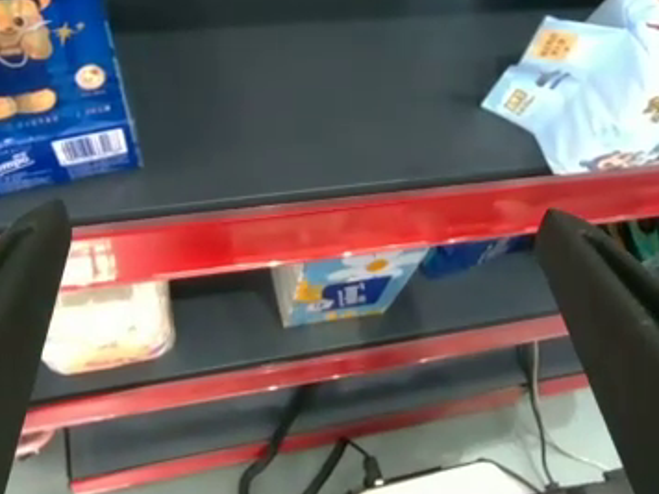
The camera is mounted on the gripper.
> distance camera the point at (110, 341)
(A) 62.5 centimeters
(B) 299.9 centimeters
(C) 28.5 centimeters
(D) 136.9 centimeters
(A)
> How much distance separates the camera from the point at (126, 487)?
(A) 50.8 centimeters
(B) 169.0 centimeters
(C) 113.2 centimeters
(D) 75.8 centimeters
(C)
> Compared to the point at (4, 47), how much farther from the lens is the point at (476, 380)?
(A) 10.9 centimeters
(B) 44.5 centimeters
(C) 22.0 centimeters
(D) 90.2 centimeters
(D)
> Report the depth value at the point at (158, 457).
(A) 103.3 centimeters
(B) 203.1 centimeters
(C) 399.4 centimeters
(A)
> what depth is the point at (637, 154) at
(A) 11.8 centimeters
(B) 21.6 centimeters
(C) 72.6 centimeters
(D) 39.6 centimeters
(D)
